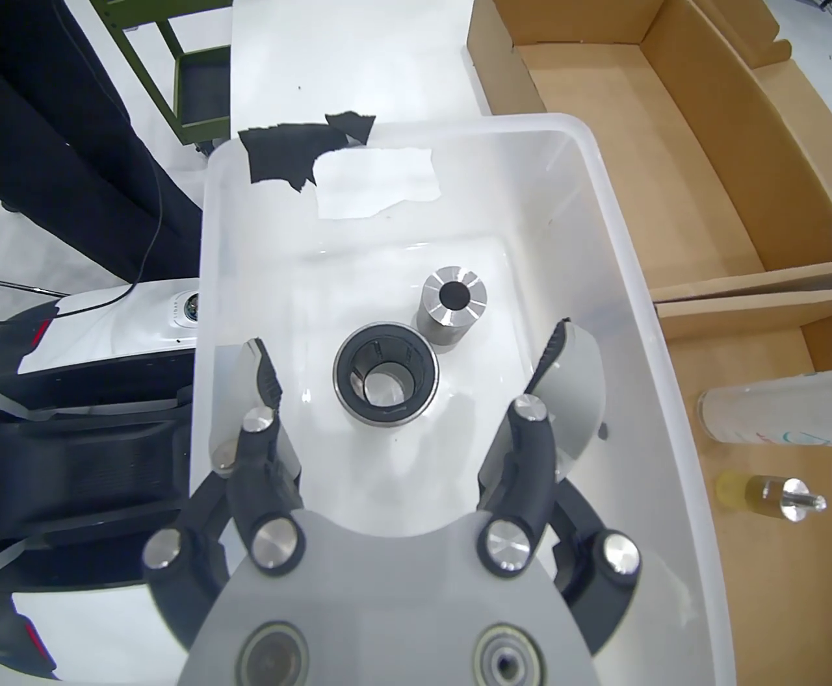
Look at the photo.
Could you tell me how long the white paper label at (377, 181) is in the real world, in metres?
0.071 metres.

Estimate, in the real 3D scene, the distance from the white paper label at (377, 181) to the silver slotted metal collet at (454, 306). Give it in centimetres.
8.7 centimetres.

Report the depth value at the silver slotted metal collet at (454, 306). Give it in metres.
0.183 metres.

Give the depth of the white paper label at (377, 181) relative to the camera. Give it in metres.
0.182 metres.

